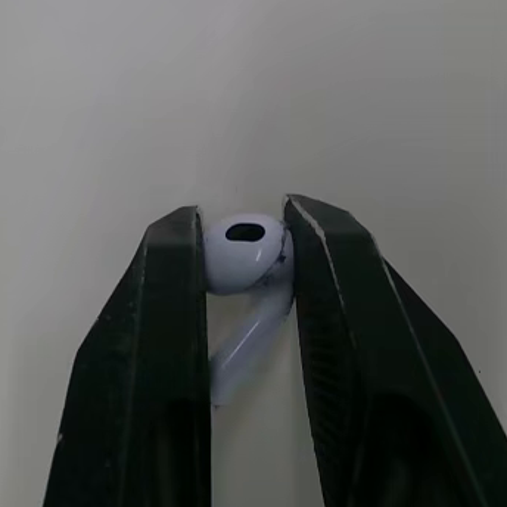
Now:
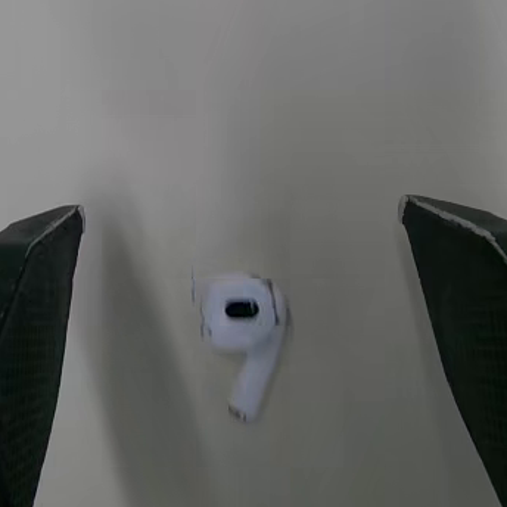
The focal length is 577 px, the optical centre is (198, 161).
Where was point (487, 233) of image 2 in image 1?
on the gripper
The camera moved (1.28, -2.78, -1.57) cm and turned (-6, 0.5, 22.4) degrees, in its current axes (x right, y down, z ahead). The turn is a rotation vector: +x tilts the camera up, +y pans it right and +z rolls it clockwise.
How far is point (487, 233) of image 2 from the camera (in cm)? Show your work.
Same point in image 1: it moves with the camera, so can't triangulate
Depth ≈ 7.3 cm
